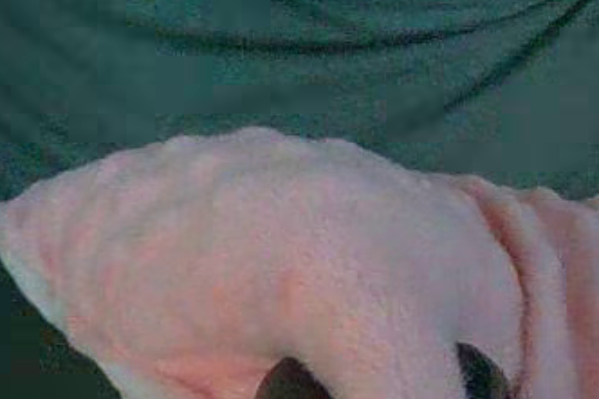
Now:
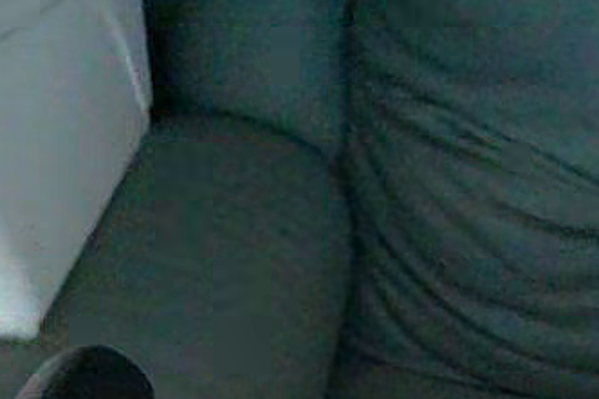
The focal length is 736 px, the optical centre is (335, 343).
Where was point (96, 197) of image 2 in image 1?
out of view
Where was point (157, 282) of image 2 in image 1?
out of view
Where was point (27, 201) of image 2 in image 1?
out of view
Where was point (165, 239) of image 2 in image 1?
out of view
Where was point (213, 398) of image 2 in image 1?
out of view
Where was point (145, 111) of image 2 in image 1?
out of view
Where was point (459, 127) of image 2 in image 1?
out of view
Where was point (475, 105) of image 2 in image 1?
out of view
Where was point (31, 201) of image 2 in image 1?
out of view
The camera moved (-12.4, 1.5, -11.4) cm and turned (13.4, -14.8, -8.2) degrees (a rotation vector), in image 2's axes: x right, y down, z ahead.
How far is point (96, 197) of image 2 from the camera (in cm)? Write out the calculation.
In image 1: out of view, so can't triangulate
Depth ≈ 42.1 cm
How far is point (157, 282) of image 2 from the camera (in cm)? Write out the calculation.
In image 1: out of view, so can't triangulate
Depth ≈ 39.6 cm
